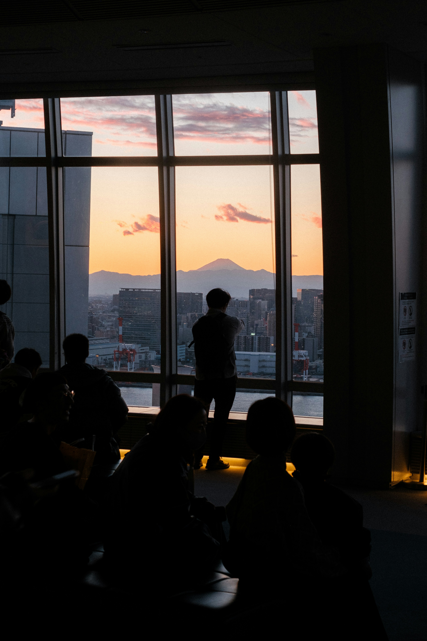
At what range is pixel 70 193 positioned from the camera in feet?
25.8

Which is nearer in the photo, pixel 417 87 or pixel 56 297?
pixel 417 87

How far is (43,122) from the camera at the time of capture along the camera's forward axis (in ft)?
25.6

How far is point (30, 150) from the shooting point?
7.90 metres

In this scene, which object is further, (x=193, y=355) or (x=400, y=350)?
(x=193, y=355)

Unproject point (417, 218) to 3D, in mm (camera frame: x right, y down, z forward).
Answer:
(2041, -1022, 6289)

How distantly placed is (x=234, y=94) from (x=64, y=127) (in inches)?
85.3

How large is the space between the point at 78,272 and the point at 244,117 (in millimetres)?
2795

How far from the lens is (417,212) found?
6277mm

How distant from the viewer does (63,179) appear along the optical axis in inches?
310

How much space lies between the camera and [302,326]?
7.23 meters

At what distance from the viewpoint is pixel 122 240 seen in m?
7.77

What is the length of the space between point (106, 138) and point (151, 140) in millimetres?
589

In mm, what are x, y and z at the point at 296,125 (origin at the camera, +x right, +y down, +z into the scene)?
(930, -2175, 7043)

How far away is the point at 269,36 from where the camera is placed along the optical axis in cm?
552

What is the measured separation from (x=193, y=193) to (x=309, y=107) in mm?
1640

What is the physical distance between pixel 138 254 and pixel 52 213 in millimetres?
1203

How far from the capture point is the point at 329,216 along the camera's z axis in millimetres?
6023

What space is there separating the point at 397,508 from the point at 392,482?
533 millimetres

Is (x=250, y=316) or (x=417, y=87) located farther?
(x=250, y=316)

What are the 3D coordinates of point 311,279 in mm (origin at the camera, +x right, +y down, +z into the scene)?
(1121, -468, 7191)
